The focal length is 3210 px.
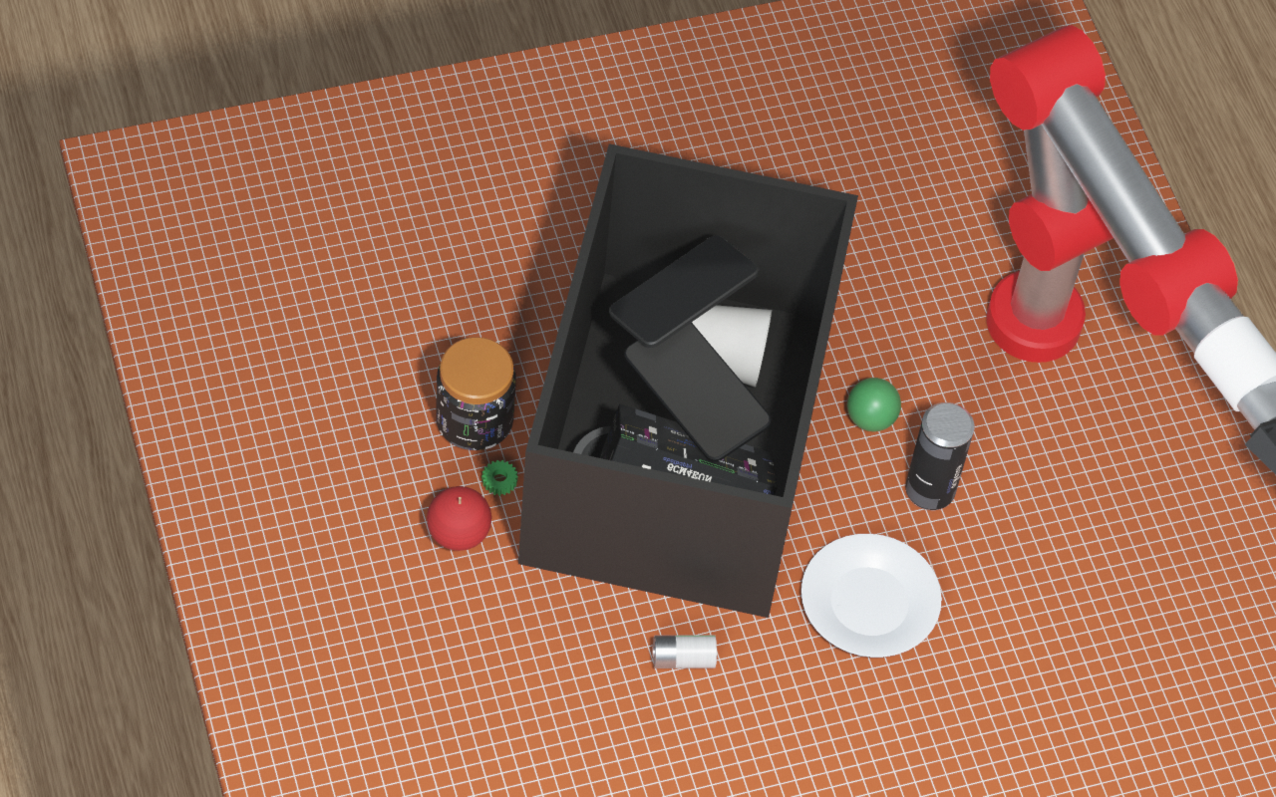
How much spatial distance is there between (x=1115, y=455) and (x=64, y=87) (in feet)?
6.283

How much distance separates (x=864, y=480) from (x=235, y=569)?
656 mm

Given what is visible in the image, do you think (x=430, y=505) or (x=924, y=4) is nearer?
(x=430, y=505)

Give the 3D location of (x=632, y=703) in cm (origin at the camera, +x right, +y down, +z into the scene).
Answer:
(-0.5, 30.3, 318.1)

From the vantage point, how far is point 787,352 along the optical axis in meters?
3.414

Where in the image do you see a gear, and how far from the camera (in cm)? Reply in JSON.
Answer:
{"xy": [499, 485], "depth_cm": 329.3}

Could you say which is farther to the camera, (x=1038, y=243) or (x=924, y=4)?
(x=924, y=4)

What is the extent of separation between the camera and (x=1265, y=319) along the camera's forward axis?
4.566 meters

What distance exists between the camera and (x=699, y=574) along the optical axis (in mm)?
3198

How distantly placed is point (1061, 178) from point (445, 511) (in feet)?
2.312

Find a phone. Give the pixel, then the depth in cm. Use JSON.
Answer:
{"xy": [683, 291], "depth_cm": 325.8}

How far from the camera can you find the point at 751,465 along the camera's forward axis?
10.518ft

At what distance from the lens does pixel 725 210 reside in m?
3.313

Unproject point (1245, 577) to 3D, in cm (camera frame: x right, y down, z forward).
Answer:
(62.6, 18.4, 330.4)

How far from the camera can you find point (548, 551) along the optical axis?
322.3 cm

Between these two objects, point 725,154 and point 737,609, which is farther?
point 725,154

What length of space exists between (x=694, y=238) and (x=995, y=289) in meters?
0.336

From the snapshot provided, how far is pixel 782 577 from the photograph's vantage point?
10.726ft

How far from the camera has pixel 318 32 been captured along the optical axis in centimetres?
473.3
